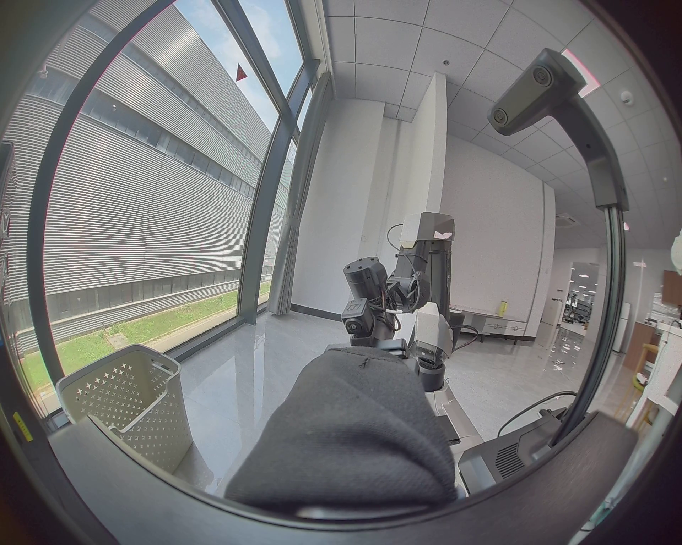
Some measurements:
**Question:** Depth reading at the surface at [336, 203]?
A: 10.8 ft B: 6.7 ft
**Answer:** B: 6.7 ft

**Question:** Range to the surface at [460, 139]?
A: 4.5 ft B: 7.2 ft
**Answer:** B: 7.2 ft

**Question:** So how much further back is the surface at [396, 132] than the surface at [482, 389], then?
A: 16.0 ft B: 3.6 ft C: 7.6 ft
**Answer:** B: 3.6 ft

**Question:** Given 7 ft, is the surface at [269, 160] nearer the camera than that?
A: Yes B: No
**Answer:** A: Yes

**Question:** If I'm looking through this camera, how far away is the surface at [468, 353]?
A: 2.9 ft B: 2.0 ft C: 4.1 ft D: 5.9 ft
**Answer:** D: 5.9 ft

